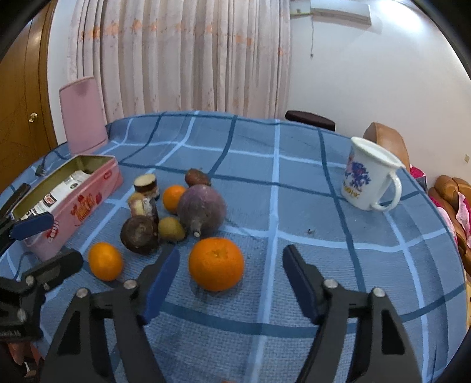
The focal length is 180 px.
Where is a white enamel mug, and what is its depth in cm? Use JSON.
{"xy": [371, 166], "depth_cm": 19.3}
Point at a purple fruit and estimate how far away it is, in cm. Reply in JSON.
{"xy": [202, 206], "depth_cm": 16.6}
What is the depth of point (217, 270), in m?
0.127
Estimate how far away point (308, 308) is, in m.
0.065
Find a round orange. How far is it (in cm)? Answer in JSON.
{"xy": [216, 262], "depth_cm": 12.9}
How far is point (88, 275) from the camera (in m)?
0.134
